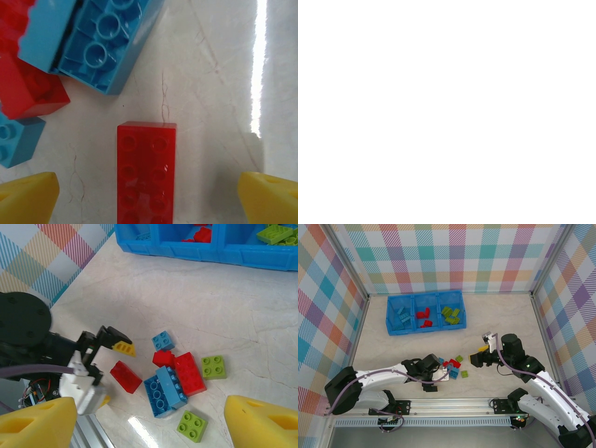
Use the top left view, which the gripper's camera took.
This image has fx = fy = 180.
The horizontal and vertical correction to target the red lego @ [146, 168] is 0.001 meters left and 0.003 meters up.
The approach depth from the fingertips to the red lego @ [146, 168] is about 0.006 meters.
